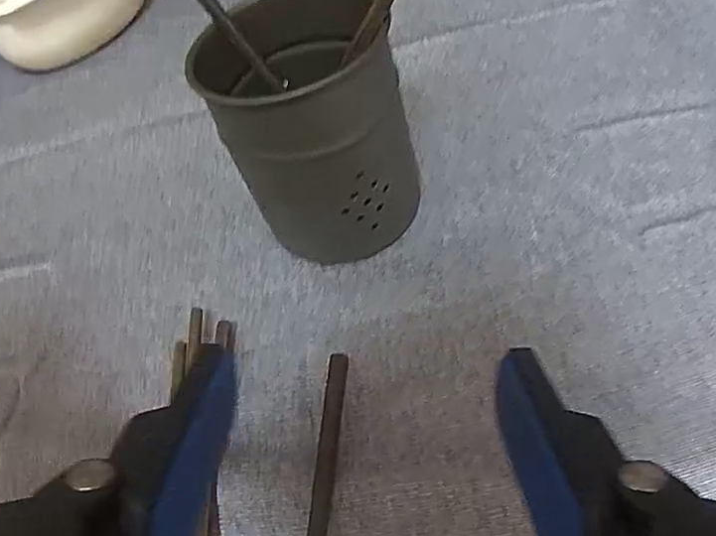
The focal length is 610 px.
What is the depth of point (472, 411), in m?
0.212
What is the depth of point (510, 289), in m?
0.243
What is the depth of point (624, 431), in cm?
19.2
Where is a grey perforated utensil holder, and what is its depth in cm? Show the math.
Location: (326, 158)
Opposite edges: (232, 157), (400, 93)
Size in pixels = √((400 - 232)² + (157 - 93)²) = 180 px
Actual size ≈ 6.9 cm
Depth = focal length × actual size / size in pixels = 610 × 6.9 / 180 = 23.4 cm
